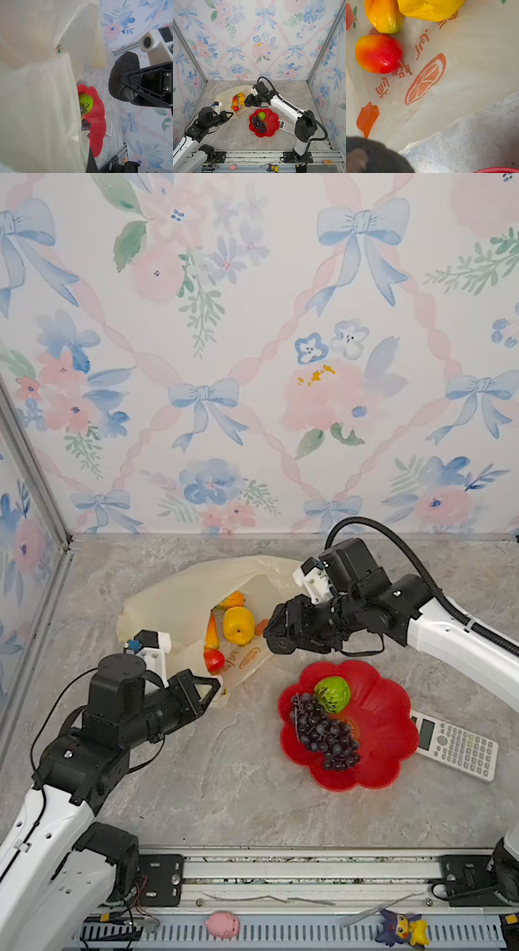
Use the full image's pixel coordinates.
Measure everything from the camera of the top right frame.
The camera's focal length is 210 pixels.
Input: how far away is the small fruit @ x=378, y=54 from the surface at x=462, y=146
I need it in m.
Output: 0.145 metres.
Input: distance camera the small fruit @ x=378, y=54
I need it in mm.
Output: 267 millimetres.
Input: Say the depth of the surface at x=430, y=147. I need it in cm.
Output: 29.0 centimetres.
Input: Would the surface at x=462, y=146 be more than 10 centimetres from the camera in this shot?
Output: Yes.
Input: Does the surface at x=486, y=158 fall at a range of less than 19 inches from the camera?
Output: Yes.
